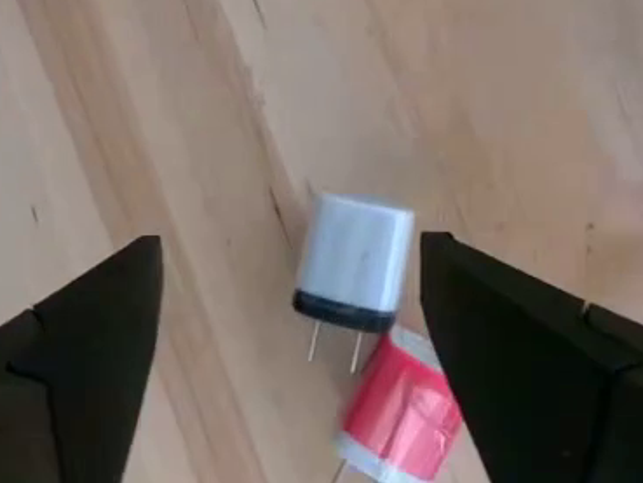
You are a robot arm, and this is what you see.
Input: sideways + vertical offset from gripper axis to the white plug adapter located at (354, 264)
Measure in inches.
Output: right 0.7 inches, down 1.0 inches
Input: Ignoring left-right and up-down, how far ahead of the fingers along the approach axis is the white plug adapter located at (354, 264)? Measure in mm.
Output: approximately 44 millimetres
